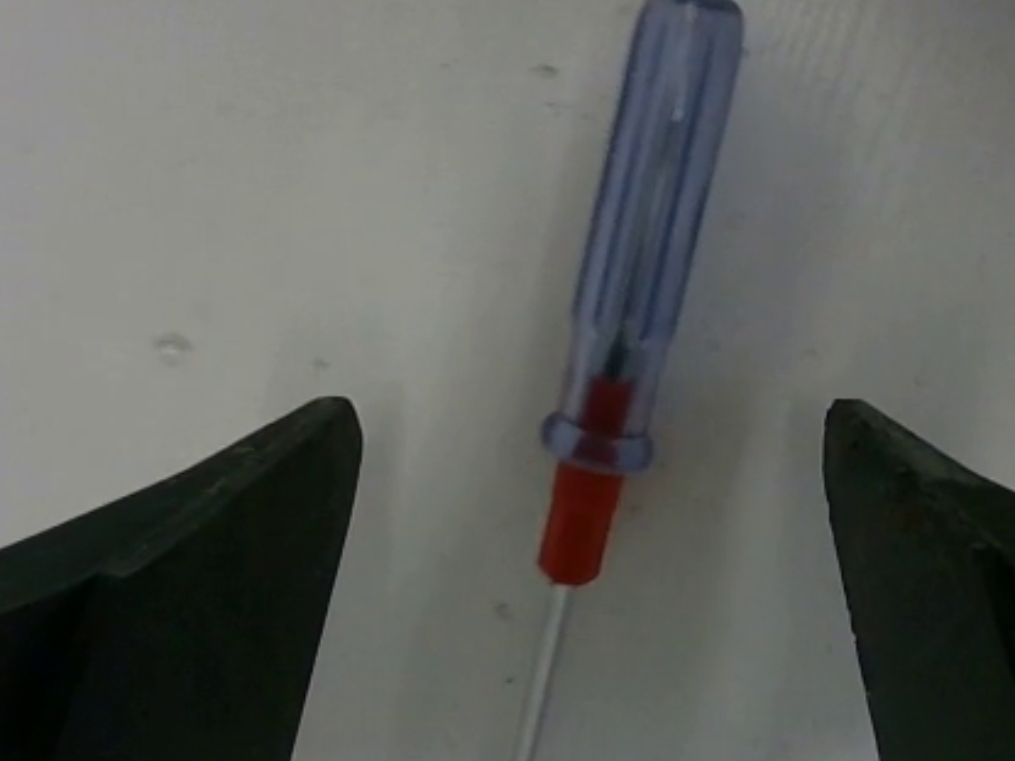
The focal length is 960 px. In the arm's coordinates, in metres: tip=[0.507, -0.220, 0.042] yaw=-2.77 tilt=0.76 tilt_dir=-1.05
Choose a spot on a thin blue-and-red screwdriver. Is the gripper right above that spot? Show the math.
Thin blue-and-red screwdriver: at (683, 55)
Where the gripper would land: (600, 400)
Gap right in the image ≈ 0.014 m
Gap up in the image ≈ 0.056 m
Image right, in the arm's axes = (cos(yaw), sin(yaw)) = (cos(-2.77), sin(-2.77)) = (-0.932, -0.363)
Image up, in the arm's axes = (-sin(yaw), cos(yaw)) = (0.363, -0.932)
Move = gap right × image right + gap up × image up = 0.014 × (-0.932, -0.363) + 0.056 × (0.363, -0.932) = (0.007, -0.057) m
Goal = tip + move = (0.507, -0.220) + (0.007, -0.057) = (0.514, -0.277) m
Length of the move = √(0.007² + (-0.057)²) = 0.057 m
Lined up (within 0.02 m)? 0.057 ≥ 0.02, so no
